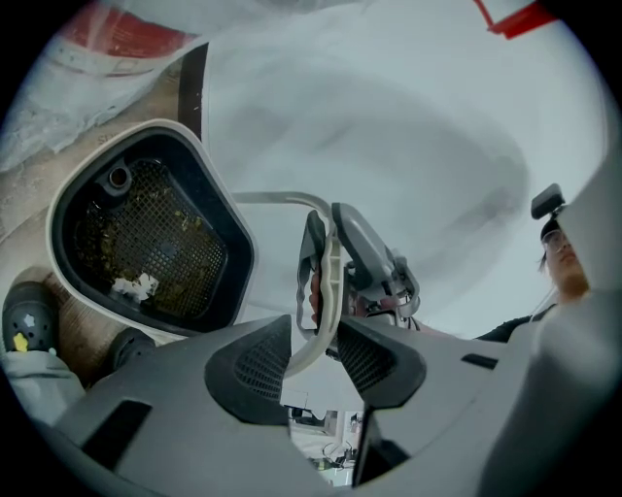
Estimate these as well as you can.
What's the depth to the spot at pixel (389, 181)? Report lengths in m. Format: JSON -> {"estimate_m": 0.254}
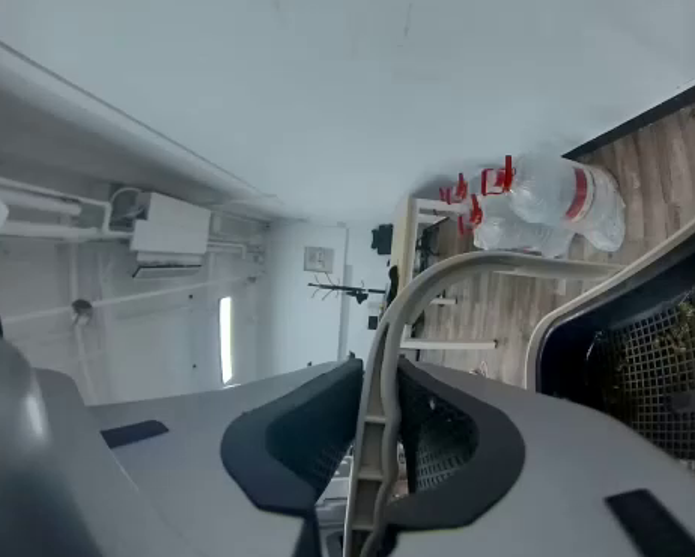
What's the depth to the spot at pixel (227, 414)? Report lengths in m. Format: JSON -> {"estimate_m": 0.063}
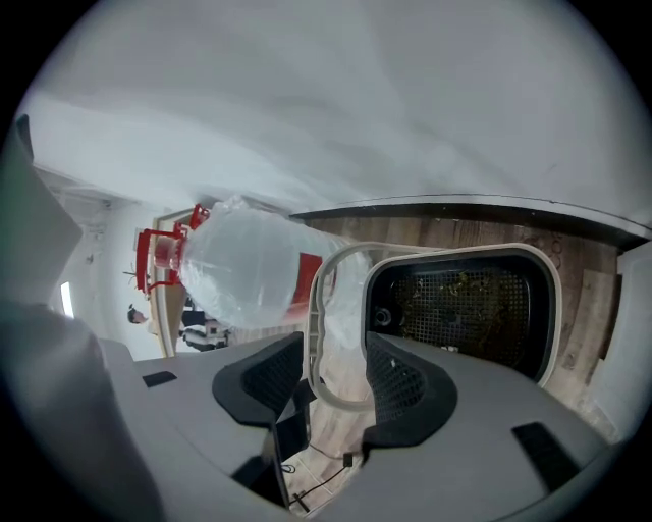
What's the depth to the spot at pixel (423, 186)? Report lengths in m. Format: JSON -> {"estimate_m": 0.245}
